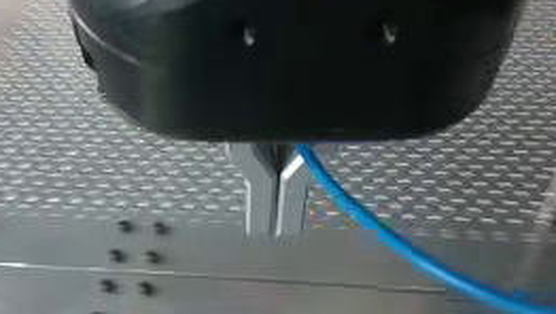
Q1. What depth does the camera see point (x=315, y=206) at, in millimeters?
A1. Estimated at 538 mm.

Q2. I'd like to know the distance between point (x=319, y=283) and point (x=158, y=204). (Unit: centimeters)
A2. It comes to 15.6 cm.

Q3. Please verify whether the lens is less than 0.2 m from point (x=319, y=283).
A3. no

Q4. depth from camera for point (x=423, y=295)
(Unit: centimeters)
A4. Maybe 47.1 cm.

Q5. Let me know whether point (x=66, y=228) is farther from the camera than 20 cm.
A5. yes

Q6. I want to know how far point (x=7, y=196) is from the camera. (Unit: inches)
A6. Depth: 21.7 in.

